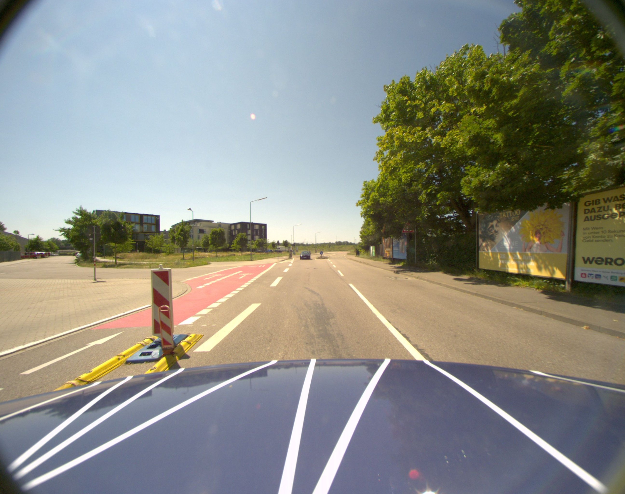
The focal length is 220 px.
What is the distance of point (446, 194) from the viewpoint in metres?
12.1

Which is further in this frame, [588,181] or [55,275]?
[55,275]

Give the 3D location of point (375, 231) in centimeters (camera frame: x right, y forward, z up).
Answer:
(504, 1782, 148)

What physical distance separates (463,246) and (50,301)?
59.3 feet

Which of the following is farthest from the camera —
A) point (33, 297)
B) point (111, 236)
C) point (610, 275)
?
point (111, 236)

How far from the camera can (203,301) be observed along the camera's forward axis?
753 cm

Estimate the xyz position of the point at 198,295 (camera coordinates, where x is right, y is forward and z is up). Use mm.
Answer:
(-4641, 8825, -1835)

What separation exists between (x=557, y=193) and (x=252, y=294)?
1053 cm

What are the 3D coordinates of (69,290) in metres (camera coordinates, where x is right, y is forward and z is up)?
(-11.32, 10.17, -1.90)

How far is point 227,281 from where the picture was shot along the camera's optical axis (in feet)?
39.3

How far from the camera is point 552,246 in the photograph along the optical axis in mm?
7297

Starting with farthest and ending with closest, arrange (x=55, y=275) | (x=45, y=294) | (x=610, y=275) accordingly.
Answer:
(x=55, y=275), (x=45, y=294), (x=610, y=275)

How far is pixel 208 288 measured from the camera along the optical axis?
10145 mm

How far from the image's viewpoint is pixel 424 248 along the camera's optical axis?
50.9ft

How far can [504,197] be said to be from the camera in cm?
606

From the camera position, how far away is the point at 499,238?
9.33 m

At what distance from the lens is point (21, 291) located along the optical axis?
10.2 m

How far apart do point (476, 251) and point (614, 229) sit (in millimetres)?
5072

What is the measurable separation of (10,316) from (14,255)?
6880 cm

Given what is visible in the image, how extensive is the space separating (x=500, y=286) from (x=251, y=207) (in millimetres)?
28346

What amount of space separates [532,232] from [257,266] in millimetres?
20049

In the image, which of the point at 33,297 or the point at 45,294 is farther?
the point at 45,294

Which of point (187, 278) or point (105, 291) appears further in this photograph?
point (187, 278)
